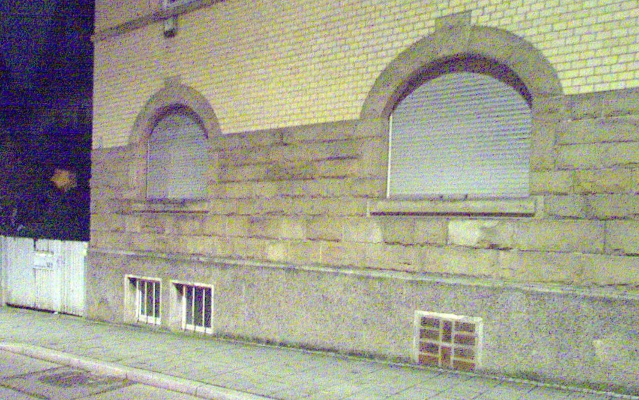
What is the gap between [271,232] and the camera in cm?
808

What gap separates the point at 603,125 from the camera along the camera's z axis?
5760mm

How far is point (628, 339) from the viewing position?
18.1ft

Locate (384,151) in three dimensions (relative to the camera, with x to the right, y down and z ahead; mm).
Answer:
(753, -556, 7222)

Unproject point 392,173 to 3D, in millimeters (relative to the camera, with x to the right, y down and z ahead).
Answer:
(856, -302, 7255)

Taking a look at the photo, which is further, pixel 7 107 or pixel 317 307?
pixel 7 107

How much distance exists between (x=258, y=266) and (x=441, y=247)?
8.68ft

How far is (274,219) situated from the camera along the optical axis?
315 inches

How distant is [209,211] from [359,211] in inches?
103

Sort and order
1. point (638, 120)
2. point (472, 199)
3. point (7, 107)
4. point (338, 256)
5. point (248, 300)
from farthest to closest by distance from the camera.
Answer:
point (7, 107), point (248, 300), point (338, 256), point (472, 199), point (638, 120)

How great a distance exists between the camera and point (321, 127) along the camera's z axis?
7.63 m

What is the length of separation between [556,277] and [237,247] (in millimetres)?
4189

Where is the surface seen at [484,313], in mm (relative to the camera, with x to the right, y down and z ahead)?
(1666, 1133, 6232)

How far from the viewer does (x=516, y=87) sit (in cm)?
649

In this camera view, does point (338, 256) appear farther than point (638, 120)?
Yes

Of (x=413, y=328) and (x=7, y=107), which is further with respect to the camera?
(x=7, y=107)

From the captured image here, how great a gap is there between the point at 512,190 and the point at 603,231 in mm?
1001

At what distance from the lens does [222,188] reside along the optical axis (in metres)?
8.63

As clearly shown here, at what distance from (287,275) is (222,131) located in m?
2.37

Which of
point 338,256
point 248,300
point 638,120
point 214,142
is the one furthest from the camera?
point 214,142

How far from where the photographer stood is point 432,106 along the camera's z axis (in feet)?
23.1

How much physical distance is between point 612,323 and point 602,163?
4.60 feet

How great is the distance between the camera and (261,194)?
817cm
